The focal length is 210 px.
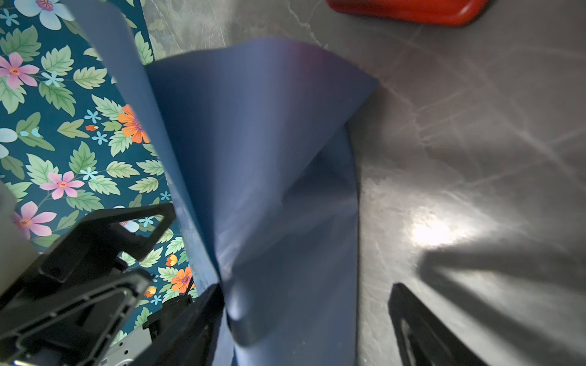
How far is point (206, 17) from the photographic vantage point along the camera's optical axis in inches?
8.62

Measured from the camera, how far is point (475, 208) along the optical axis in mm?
75

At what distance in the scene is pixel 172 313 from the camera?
403 mm

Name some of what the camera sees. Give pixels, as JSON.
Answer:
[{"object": "paper", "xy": [253, 127]}]

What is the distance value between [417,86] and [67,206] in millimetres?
813

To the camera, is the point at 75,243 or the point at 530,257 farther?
the point at 75,243

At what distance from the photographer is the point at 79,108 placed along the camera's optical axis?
1.692 ft

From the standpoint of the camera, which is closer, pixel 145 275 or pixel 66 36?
pixel 145 275

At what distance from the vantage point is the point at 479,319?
0.083 metres

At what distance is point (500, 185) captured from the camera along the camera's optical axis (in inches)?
2.68

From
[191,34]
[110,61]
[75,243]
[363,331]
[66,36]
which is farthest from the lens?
[66,36]

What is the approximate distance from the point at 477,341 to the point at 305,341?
75 mm

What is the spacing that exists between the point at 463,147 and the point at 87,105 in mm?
785

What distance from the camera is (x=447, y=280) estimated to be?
8.9 cm

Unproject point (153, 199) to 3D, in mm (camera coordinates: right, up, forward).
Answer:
(-486, -66, 646)

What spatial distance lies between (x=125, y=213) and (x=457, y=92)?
27.5cm

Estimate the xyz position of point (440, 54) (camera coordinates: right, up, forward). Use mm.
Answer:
(47, 41, 72)

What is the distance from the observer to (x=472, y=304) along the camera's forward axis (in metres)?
0.084
